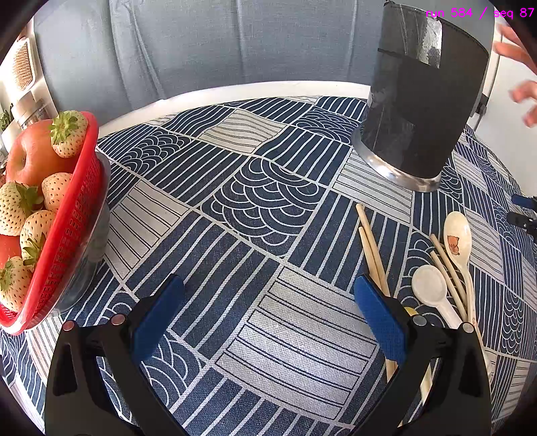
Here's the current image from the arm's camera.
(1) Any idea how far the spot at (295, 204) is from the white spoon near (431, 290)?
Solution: 120 mm or so.
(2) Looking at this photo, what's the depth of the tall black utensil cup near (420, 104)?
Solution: Its depth is about 115 mm.
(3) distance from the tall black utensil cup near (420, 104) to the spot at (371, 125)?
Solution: Roughly 51 mm in a straight line.
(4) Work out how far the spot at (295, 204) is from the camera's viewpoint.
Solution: Close to 148 mm.
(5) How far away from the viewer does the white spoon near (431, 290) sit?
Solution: The camera is 103 mm from the white spoon near (431, 290).
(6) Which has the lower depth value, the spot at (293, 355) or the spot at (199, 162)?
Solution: Pretty sure it's the spot at (293, 355).
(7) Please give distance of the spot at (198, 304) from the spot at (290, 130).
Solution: It's about 190 mm.
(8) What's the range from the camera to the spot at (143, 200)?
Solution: The depth is 152 mm.
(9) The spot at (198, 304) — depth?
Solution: Approximately 106 mm.
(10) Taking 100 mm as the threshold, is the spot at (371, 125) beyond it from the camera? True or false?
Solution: true
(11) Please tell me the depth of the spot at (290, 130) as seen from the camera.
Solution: The depth is 211 mm.
